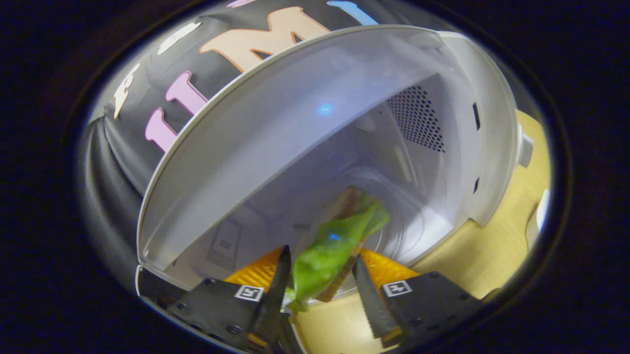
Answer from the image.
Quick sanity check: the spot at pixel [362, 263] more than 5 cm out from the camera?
Yep.
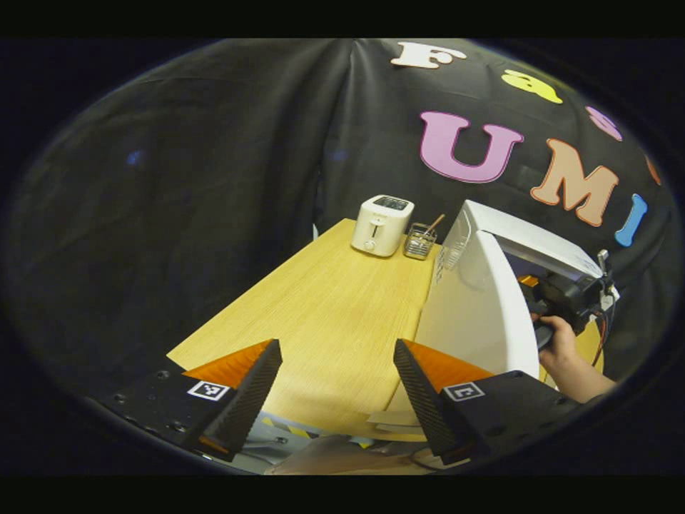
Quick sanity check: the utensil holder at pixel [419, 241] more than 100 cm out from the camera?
Nope.
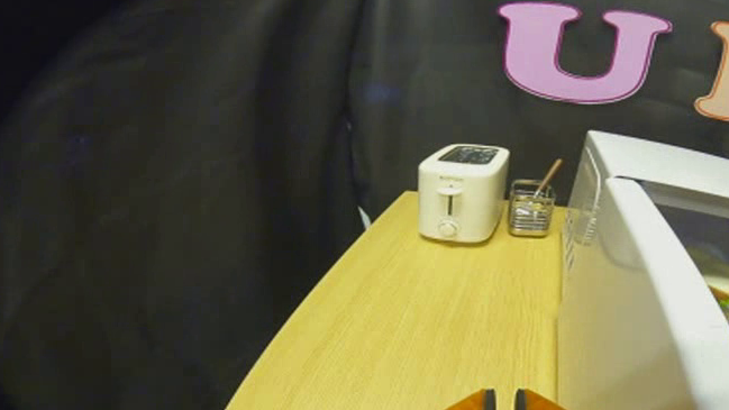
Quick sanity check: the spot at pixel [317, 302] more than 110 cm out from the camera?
Nope.
